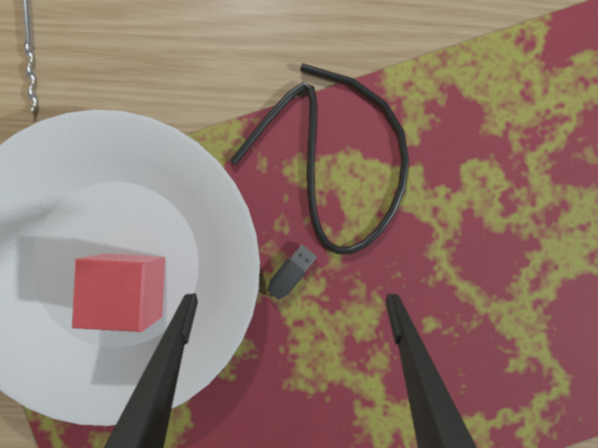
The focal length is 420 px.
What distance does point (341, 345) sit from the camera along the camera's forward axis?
261mm

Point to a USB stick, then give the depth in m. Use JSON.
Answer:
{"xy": [291, 273], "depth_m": 0.252}

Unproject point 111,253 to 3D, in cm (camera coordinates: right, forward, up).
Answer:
(-11.5, 25.5, -1.8)

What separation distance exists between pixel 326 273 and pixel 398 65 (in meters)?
0.14

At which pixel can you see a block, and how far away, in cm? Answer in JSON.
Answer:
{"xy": [118, 292], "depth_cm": 21.8}

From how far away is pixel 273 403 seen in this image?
261 millimetres

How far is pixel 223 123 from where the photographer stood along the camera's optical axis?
25.9 centimetres

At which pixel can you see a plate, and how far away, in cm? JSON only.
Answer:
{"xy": [121, 211], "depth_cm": 25.5}

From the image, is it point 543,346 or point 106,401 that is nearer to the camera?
point 106,401

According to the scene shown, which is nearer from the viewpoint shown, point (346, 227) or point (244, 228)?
point (244, 228)

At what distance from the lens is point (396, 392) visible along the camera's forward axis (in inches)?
10.31

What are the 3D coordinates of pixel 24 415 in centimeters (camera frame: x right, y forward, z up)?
(-17.1, 26.1, -12.0)

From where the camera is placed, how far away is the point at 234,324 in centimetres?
24.0

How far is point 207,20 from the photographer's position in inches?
10.22

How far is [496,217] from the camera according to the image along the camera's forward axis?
0.859 feet

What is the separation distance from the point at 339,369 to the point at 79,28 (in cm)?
26.7

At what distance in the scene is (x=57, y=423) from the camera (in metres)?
0.26

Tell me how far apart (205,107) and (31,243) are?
0.13 m

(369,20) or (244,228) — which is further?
(369,20)

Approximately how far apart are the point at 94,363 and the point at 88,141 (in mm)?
132
